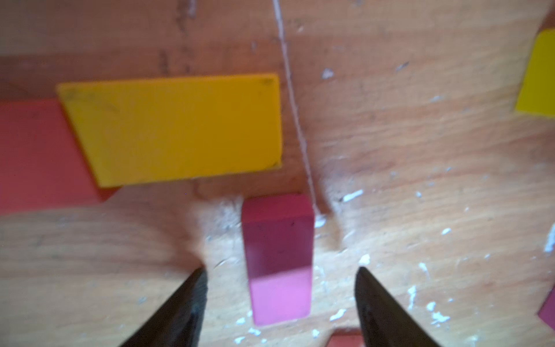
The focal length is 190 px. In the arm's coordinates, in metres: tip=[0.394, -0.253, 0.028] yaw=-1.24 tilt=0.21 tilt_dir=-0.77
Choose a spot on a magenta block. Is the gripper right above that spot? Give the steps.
Magenta block: at (277, 258)
Spot straight below the gripper: (280, 277)
Error right in the picture ≈ -0.003 m
Error up in the picture ≈ 0.021 m
Picture right, in the arm's axes = (cos(yaw), sin(yaw)) = (cos(-1.24), sin(-1.24)) = (0.325, -0.946)
Picture up, in the arm's axes = (-sin(yaw), cos(yaw)) = (0.946, 0.325)
Move = error right · picture right + error up · picture up = -0.003 · (0.325, -0.946) + 0.021 · (0.946, 0.325) = (0.019, 0.010) m
Target = tip + move = (0.394, -0.253) + (0.019, 0.010) = (0.413, -0.243) m
Length of the move = √(0.019² + 0.010²) = 0.021 m
Lined up (within 0.02 m)? 0.021 ≥ 0.02, so no
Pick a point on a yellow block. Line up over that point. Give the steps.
Yellow block: at (180, 129)
Spot straight below the gripper: (280, 277)
Error right in the picture ≈ -0.032 m
Error up in the picture ≈ 0.071 m
Picture right, in the arm's axes = (cos(yaw), sin(yaw)) = (cos(-1.24), sin(-1.24)) = (0.325, -0.946)
Picture up, in the arm's axes = (-sin(yaw), cos(yaw)) = (0.946, 0.325)
Move = error right · picture right + error up · picture up = -0.032 · (0.325, -0.946) + 0.071 · (0.946, 0.325) = (0.057, 0.053) m
Target = tip + move = (0.394, -0.253) + (0.057, 0.053) = (0.451, -0.200) m
Length of the move = √(0.057² + 0.053²) = 0.078 m
Already lined up (within 0.02 m)? 0.078 ≥ 0.02, so no
